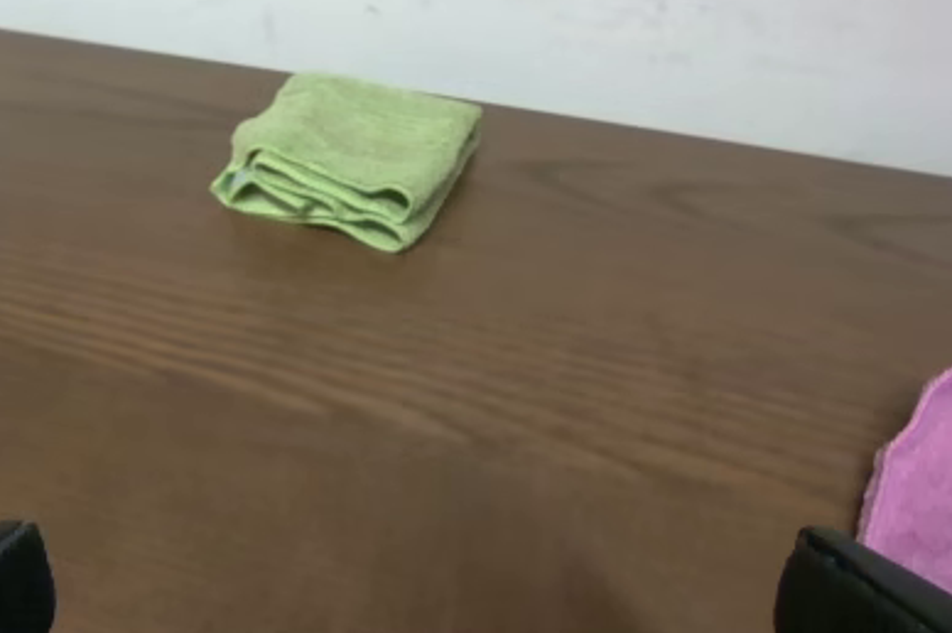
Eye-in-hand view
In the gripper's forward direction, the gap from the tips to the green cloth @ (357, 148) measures 15 in.
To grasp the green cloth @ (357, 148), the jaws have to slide left.
